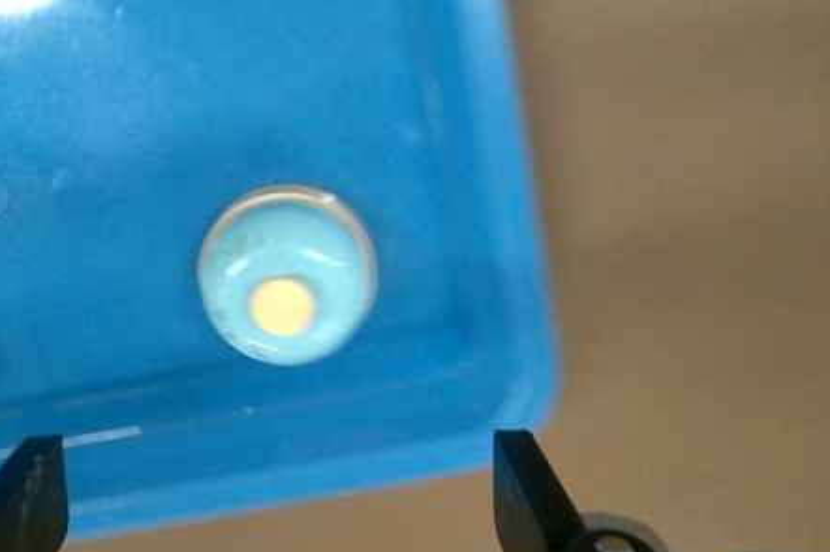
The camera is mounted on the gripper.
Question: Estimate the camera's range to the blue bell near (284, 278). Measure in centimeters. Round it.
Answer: Somewhere near 24 cm.

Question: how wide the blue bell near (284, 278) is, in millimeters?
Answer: Probably around 62 mm.

